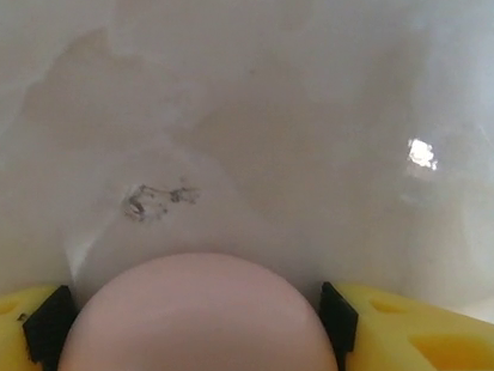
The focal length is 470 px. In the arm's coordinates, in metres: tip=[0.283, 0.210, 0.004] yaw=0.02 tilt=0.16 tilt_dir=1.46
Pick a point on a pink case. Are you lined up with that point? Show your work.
Pink case: pixel (196, 363)
Spot straight below the gripper: (193, 306)
Offset right in the picture: about 0.000 m
Offset up in the picture: about 0.004 m
Picture right, in the arm's axes = (cos(yaw), sin(yaw)) = (cos(0.02), sin(0.02)) = (1.000, 0.020)
Picture up, in the arm's axes = (-sin(yaw), cos(yaw)) = (-0.020, 1.000)
Move = offset right * picture right + offset up * picture up = 0.000 * (1.000, 0.020) + 0.004 * (-0.020, 1.000) = (0.000, 0.004) m
New position = tip + move = (0.283, 0.210) + (0.000, 0.004) = (0.283, 0.214) m
Length of the move = sqrt(0.000^2 + 0.004^2) = 0.004 m
Lined up (within 0.02 m)? 0.004 < 0.02, so yes
